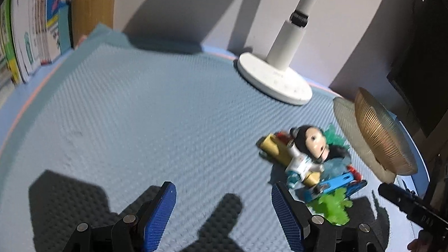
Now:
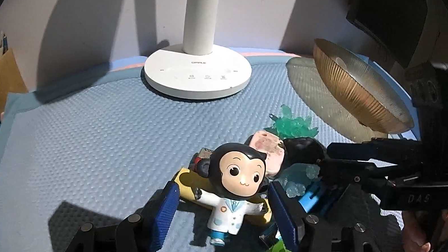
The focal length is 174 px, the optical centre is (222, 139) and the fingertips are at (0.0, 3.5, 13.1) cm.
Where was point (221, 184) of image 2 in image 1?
[303, 144]
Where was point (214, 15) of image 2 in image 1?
[298, 45]
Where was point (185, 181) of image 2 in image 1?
[272, 142]
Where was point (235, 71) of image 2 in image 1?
[302, 90]
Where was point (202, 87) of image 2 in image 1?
[282, 92]
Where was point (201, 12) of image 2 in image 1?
[291, 39]
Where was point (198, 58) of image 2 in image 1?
[277, 71]
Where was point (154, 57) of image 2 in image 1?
[246, 56]
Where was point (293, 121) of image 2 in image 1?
[335, 135]
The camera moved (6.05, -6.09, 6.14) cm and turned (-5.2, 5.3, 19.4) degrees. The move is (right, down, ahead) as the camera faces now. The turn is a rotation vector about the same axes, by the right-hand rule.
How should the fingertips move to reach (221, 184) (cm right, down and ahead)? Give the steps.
Match in image 1: (303, 144)
Lens distortion: small
Without the rotation = (303, 144) rotated by (5.2, -5.3, -19.4) degrees = (280, 105)
Parallax in y = 105 - 184 = -79 px
Pixels from centre = 105 - 139 = -34 px
Depth = (focal length * move down - pixels from centre * move ahead) / parallax = (174 * (-6.09) - (-34) * 6.14) / (-79) = (-1059.66 - (-208.76)) / (-79) = -850.9 / (-79) = 10.8 cm
Right of the camera = (x - centre x) * depth / focal length = (221 - 222) * 10.8 / 174 = -0.1 cm
Down from the camera = (y - centre y) * depth / focal length = (184 - 139) * 10.8 / 174 = 2.8 cm
Offset = (right, down, depth) - fingertips = (-0.1, 2.8, 10.8) - (0.0, 3.5, 13.1) = (-0.1, -0.7, -2.3) cm
Between the fingers? maybe
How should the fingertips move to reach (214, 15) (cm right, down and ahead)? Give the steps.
Match in image 1: (298, 45)
Lens distortion: too large to triangulate
Depth by eye: about 20.7 cm
Right of the camera: about -1.1 cm
Down from the camera: about -18.2 cm
Offset = (right, down, depth) - fingertips = (-1.1, -18.2, 20.7) - (0.0, 3.5, 13.1) = (-1.1, -21.7, 7.6) cm
Between the fingers? no
